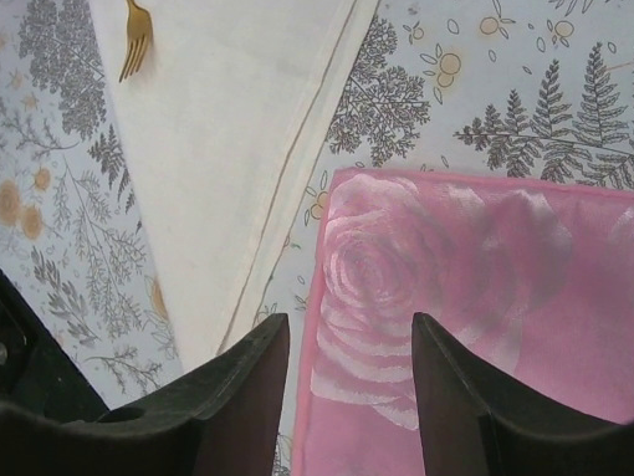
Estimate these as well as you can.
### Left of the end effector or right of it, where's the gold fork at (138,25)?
From what I can see, left.

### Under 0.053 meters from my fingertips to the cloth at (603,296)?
no

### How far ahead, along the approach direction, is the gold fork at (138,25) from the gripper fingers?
Close to 263 millimeters.

